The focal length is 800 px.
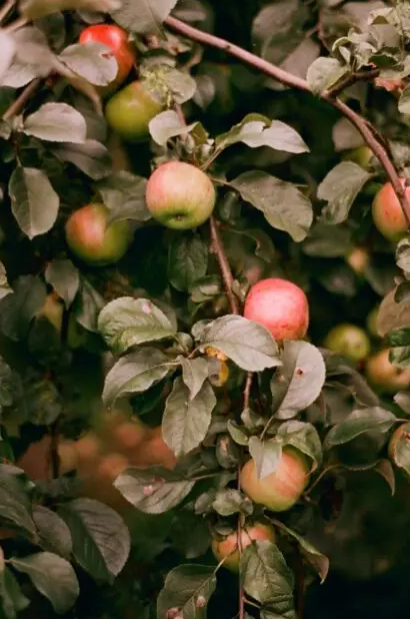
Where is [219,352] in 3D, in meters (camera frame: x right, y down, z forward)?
(0.02, 0.04, 0.85)

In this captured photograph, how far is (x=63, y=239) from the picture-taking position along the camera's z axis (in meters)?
1.03

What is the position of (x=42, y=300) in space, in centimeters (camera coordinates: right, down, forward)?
(-20, -1, 97)

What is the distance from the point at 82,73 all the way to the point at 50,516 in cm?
47

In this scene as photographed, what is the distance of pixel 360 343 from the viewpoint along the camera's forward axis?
109 cm

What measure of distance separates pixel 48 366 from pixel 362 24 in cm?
64

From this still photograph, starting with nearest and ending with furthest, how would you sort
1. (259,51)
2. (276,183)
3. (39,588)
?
(39,588), (276,183), (259,51)

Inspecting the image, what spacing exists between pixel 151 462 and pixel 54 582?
55 cm

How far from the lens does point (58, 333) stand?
1.06 meters

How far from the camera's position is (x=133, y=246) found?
1.02 meters

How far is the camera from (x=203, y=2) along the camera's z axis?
1129mm

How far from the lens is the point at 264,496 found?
2.75 feet

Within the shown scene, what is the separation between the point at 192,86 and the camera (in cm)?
91

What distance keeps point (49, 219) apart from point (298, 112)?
487 mm

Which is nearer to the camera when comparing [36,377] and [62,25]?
[62,25]

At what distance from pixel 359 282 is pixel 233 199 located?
0.26m

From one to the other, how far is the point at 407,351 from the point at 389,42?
34 centimetres

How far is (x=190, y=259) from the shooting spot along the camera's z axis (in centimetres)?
92

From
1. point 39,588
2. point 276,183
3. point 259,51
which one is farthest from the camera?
point 259,51

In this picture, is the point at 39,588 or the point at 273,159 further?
the point at 273,159

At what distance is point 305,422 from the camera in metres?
0.88

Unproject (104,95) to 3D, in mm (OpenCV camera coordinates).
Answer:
(-125, -266, 985)

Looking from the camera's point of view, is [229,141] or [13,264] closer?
[229,141]
